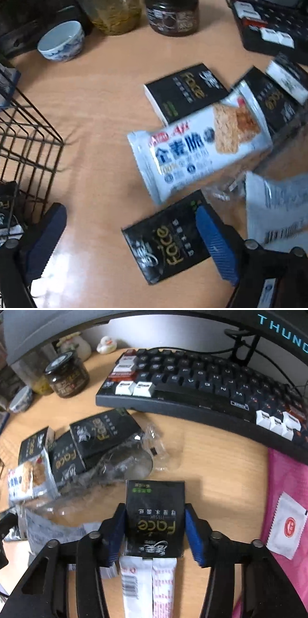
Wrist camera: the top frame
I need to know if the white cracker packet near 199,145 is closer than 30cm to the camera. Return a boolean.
True
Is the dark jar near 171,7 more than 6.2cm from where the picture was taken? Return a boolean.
True
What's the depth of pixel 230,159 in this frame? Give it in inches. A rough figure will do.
Around 5in
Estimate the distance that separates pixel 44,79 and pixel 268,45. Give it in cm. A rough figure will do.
Around 29cm
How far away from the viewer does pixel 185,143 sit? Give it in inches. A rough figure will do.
Around 5in
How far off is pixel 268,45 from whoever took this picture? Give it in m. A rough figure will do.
Around 0.16m
